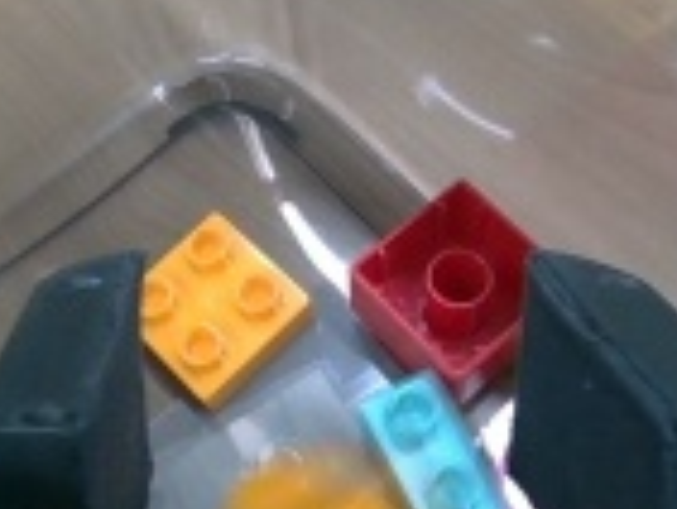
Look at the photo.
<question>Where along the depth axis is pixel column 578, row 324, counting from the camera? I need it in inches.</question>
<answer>3.4</answer>
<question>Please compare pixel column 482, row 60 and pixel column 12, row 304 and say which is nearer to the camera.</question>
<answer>pixel column 482, row 60</answer>
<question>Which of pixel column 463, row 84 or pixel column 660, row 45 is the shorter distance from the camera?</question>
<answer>pixel column 660, row 45</answer>
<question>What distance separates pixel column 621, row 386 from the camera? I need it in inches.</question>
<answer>3.1</answer>
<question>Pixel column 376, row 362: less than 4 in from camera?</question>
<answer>nope</answer>
